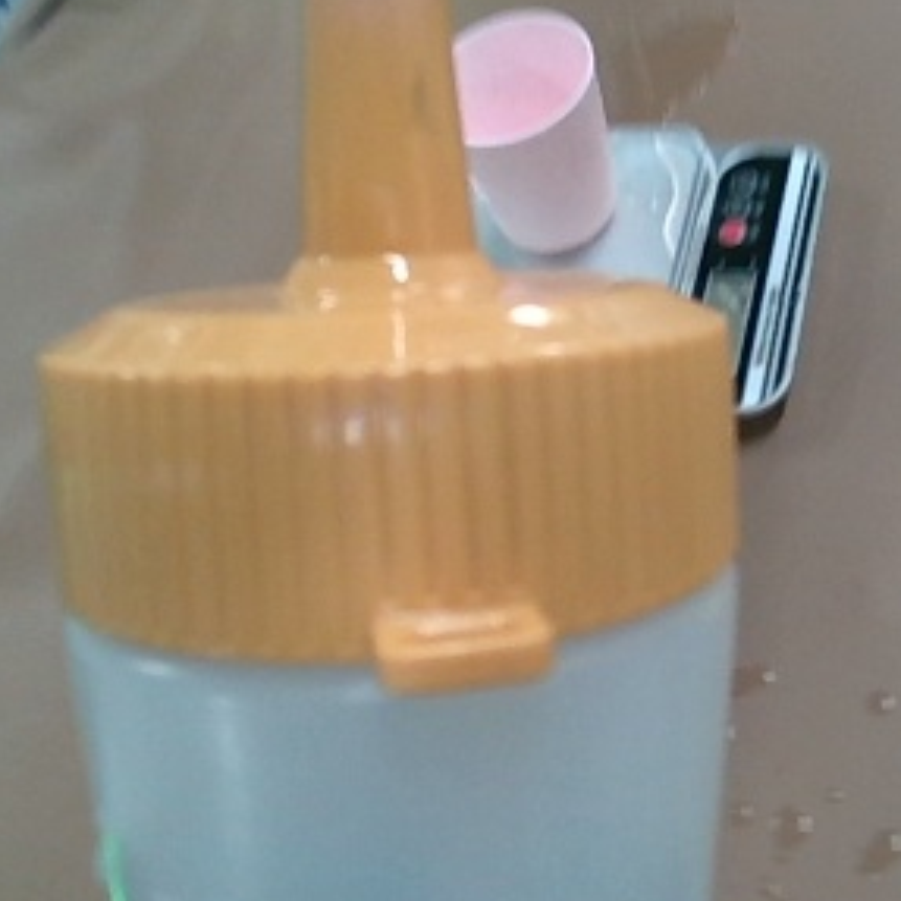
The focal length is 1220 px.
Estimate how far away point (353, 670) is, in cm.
7.6
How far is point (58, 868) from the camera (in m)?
0.52
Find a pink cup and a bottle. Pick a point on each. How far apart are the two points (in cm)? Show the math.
Pink cup: at (535, 117), depth ≈ 49.1 cm
Bottle: at (393, 503), depth ≈ 7.4 cm
Difference across the image ≈ 13.4 cm
Depth difference = 49.1 - 7.4 = 41.7 cm
Distance = sqrt(difference across the image^2 + depth difference^2) = sqrt(13.4^2 + 41.7^2) = 43.8 cm
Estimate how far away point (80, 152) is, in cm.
76.1
